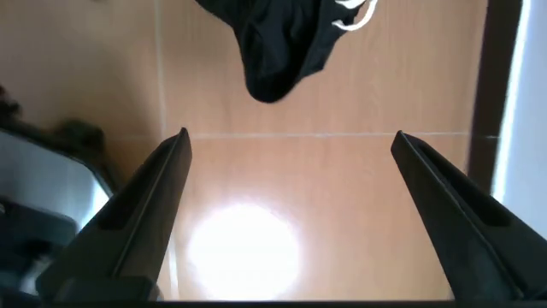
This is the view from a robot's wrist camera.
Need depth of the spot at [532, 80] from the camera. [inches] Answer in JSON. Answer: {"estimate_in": 25.2}
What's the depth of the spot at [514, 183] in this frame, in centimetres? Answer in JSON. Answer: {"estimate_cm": 67.9}
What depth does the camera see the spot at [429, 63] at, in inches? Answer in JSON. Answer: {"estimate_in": 28.5}
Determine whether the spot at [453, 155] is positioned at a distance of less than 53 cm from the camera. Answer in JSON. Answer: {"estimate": false}
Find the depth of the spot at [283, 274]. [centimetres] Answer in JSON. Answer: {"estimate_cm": 77.6}
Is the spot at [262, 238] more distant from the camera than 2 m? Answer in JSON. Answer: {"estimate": false}
